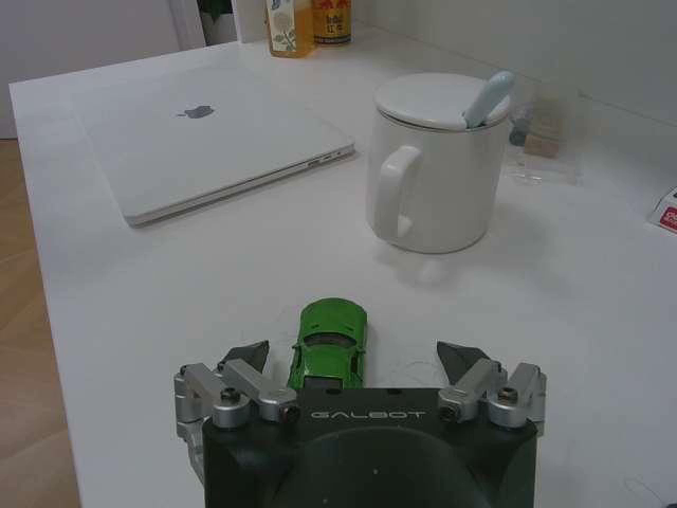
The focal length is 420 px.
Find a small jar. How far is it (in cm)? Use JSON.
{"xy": [288, 16], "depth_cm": 57.9}
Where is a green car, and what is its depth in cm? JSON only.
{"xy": [332, 333], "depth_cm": 21.5}
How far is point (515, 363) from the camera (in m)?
0.224
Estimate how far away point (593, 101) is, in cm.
47.7
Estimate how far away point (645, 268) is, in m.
0.273
